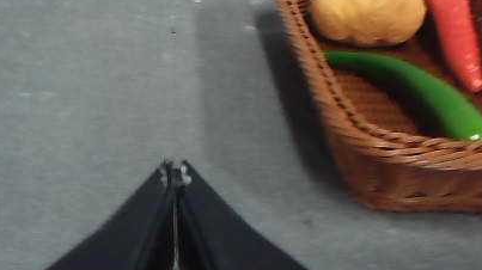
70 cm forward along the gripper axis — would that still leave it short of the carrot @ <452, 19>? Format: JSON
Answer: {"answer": false}
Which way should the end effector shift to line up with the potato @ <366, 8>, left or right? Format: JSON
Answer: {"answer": "right"}
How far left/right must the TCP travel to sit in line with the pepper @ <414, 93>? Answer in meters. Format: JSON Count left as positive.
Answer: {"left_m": -0.162}
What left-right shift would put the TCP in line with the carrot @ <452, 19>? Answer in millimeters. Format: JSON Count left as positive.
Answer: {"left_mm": -227}
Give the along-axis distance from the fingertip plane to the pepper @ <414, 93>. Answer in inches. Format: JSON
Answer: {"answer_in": 8.9}
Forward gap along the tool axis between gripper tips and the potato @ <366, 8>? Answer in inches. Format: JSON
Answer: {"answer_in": 12.7}
